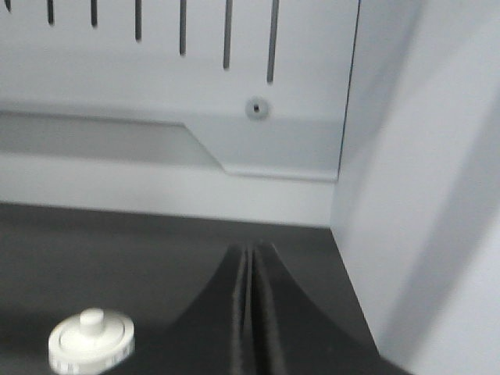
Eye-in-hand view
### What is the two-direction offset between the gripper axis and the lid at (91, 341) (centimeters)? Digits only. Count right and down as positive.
-15.6, 22.3

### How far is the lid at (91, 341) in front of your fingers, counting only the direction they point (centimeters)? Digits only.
20.3

